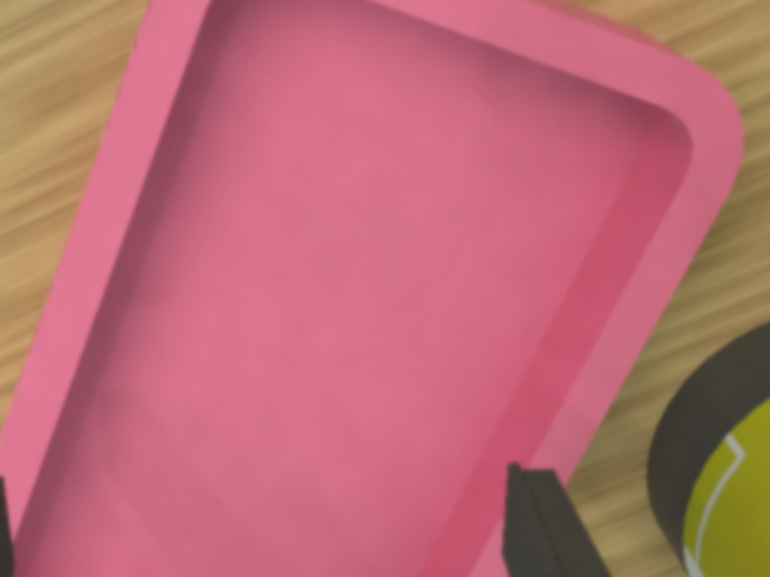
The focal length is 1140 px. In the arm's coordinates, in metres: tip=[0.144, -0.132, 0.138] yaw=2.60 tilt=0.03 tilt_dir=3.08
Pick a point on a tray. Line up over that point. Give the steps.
Tray: pixel (345, 275)
Going straight down, the gripper lands at: (243, 341)
Gap right in the image ≈ 0.014 m
Gap up in the image ≈ 0.010 m
Image right, in the arm's axes = (cos(yaw), sin(yaw)) = (cos(2.60), sin(2.60)) = (-0.857, 0.516)
Image up, in the arm's axes = (-sin(yaw), cos(yaw)) = (-0.516, -0.857)
Move = gap right × image right + gap up × image up = 0.014 × (-0.857, 0.516) + 0.010 × (-0.516, -0.857) = (-0.017, -0.001) m
New position = tip + move = (0.144, -0.132) + (-0.017, -0.001) = (0.127, -0.133) m
Length of the move = √((-0.017)² + (-0.001)²) = 0.017 m
Lined up before moving (within 0.02 m)? 0.017 < 0.02, so yes
